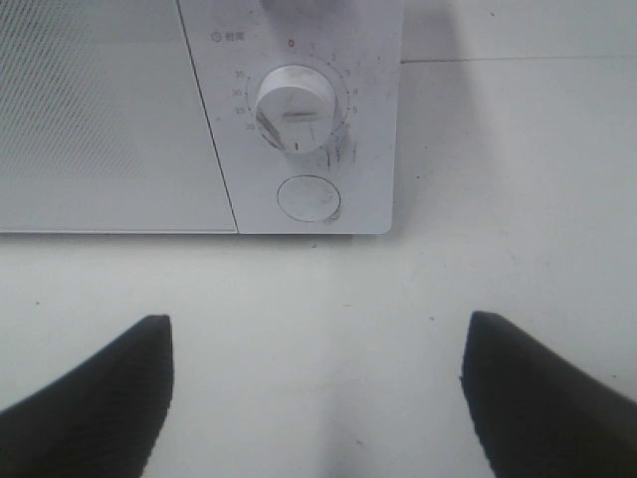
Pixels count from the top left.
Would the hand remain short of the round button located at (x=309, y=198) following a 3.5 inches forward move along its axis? yep
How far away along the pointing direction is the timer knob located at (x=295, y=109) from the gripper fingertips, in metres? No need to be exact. 0.12 metres
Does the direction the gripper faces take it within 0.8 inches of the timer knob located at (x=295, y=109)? nope
